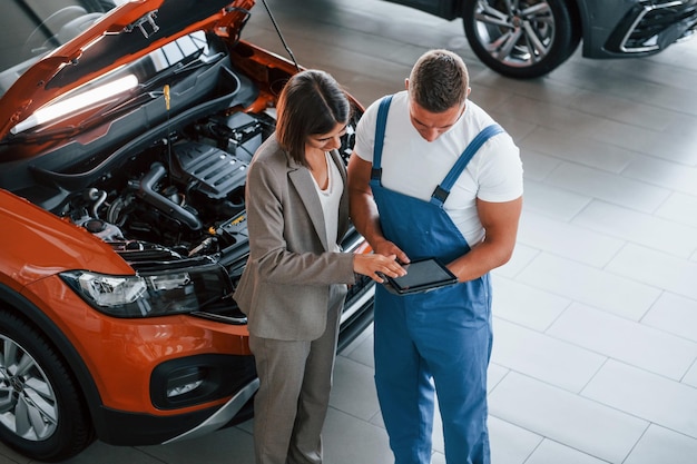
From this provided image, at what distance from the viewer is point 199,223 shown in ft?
11.0

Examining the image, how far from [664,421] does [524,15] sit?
308cm

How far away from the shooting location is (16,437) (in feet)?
10.7

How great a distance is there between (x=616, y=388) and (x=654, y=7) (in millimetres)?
2683

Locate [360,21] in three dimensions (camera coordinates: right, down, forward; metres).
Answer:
(0.08, -1.45, 6.91)

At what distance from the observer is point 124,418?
2.95m

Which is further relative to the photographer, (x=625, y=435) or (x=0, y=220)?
(x=625, y=435)

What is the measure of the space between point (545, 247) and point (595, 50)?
178 centimetres

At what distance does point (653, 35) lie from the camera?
5723mm

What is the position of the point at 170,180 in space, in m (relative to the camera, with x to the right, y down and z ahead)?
(-0.63, -0.18, 3.55)

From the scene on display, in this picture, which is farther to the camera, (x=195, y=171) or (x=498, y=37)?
(x=498, y=37)

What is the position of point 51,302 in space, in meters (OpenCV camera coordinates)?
(-0.84, 0.20, 2.83)

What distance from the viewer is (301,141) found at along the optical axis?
2.61 metres

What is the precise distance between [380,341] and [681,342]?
5.02 feet

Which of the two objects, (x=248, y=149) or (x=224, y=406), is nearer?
(x=224, y=406)

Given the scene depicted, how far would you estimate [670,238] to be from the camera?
15.1 feet

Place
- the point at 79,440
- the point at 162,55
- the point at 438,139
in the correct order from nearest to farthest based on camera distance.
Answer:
1. the point at 438,139
2. the point at 79,440
3. the point at 162,55

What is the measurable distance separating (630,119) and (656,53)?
0.59m

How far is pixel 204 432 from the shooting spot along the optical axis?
303 centimetres

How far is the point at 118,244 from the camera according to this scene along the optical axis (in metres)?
3.03

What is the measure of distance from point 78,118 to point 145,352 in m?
0.96

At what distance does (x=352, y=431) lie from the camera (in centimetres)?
345

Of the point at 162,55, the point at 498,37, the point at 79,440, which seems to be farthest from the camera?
the point at 498,37
